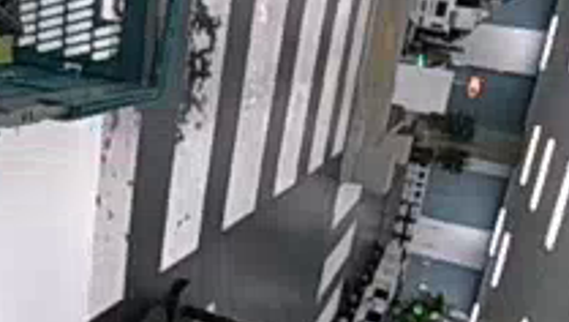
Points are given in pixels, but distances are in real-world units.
Work out how far the spot at pixel (6, 249) is from the spot at pixel (360, 214). Roughly is fine.
9.1 m
closer to camera: the spot at pixel (360, 214) or the spot at pixel (338, 170)?
the spot at pixel (338, 170)
Say which is nearer to the lens: the spot at pixel (85, 110) or the spot at pixel (306, 246).
the spot at pixel (85, 110)
I'm wondering how far the spot at pixel (306, 246) is from the spot at pixel (85, 110). Roughly is fine.
5.5 m
Is the spot at pixel (20, 236) more distant from the camera than 1 m? (yes/no)
no
Depth of the spot at pixel (6, 249) from the viewer? Roughly is fine.
0.6 m
